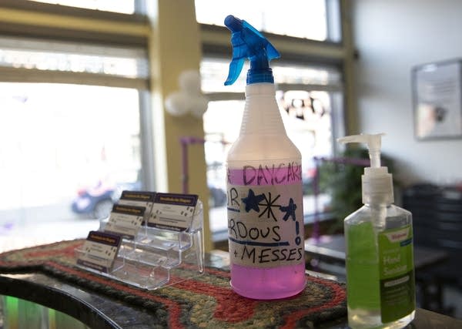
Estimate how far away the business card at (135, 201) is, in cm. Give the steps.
Endpoints: (118, 198), (150, 210)
Actual size ≈ 7.3 cm
Size in pixels = √((150 - 118)² + (210 - 198)²) = 34 px
Focal length ≈ 450 px
Distance = focal length · actual size / size in pixels = 450 · 7.3 / 34 = 96.6 cm
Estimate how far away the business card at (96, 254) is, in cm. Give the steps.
Endpoints: (105, 231), (92, 270)
Actual size ≈ 8.1 cm
Size in pixels = √((105 - 92)² + (270 - 231)²) = 41 px
Distance = focal length · actual size / size in pixels = 450 · 8.1 / 41 = 88.9 cm
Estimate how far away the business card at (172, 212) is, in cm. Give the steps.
Endpoints: (150, 212), (195, 212)
Actual size ≈ 8.7 cm
Size in pixels = 195 - 150 = 45 px
Distance = focal length · actual size / size in pixels = 450 · 8.7 / 45 = 87.0 cm
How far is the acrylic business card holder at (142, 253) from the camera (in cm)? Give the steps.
Endpoints: (77, 264), (203, 264)
Actual size ≈ 24.4 cm
Size in pixels = 203 - 77 = 126 px
Distance = focal length · actual size / size in pixels = 450 · 24.4 / 126 = 87.1 cm
